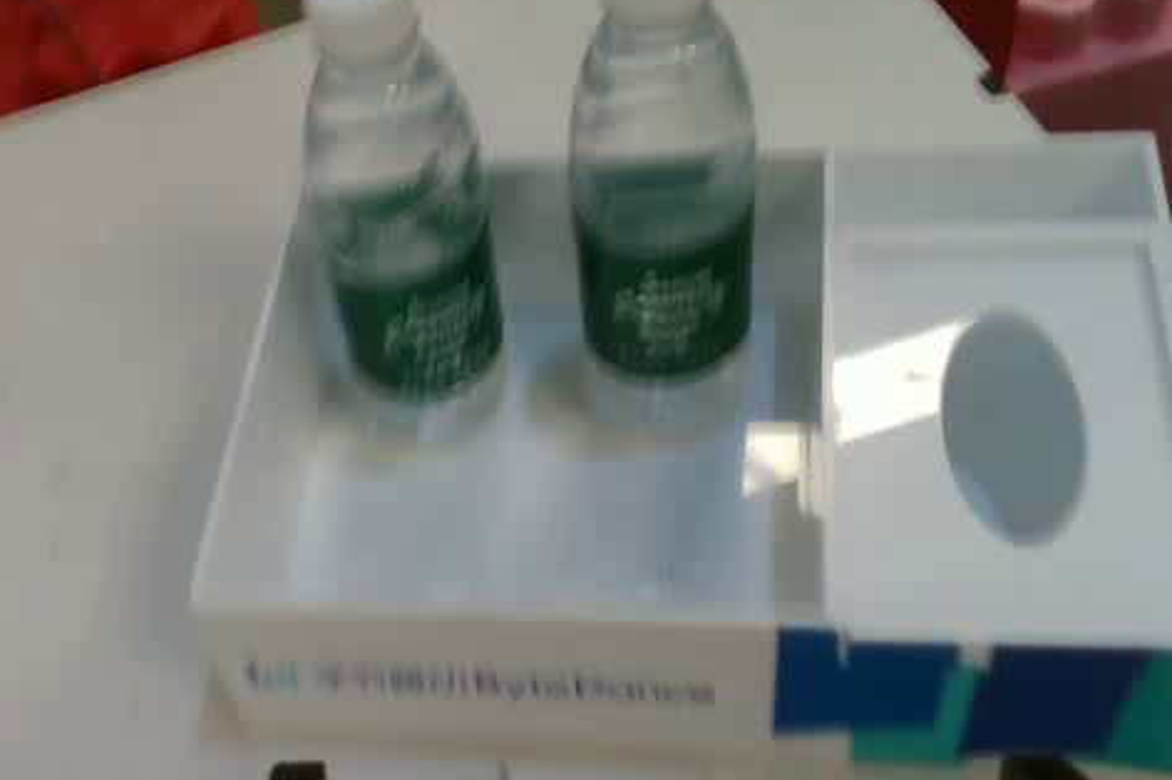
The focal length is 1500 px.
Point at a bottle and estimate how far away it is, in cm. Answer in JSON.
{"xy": [396, 187], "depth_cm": 48.4}
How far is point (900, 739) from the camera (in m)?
0.466
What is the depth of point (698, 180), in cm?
46.9
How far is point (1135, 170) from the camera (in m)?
0.503
